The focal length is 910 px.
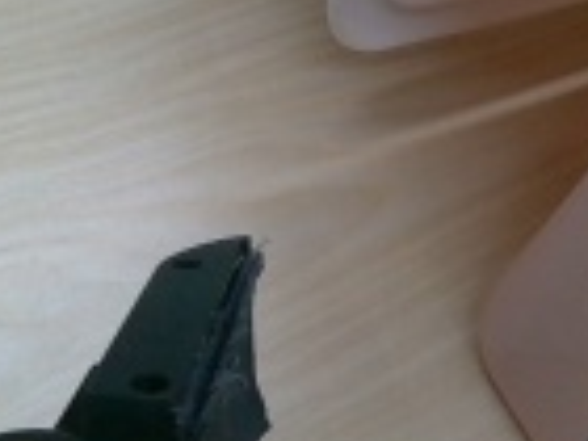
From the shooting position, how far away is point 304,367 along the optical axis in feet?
0.763

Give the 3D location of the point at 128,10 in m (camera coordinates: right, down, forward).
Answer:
(-0.049, -0.063, 0.282)

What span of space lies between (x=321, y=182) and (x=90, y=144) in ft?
0.212

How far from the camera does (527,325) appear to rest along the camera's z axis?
0.219 meters

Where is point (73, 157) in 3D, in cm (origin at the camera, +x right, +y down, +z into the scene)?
(-5.9, -1.7, 25.1)

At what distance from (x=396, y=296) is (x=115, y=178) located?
0.270ft

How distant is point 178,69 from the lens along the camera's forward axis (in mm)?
274

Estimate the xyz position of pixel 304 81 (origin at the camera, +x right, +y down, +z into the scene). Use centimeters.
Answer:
(0.4, -4.2, 28.2)

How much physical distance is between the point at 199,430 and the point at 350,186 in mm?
193

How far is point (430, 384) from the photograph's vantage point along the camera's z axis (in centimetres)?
23.8

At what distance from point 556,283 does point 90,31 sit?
15.4 centimetres

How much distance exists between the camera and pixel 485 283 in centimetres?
25.8

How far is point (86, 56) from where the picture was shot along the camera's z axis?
10.59 inches

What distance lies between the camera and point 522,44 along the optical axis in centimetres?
31.4

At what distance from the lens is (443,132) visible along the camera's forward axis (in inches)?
11.19

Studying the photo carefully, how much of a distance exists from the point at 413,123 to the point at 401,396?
9.1 centimetres

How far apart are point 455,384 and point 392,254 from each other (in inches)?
1.61

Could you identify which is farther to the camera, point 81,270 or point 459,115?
point 459,115

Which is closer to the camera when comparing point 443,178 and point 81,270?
point 81,270

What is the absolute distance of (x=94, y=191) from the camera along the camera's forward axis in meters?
0.246
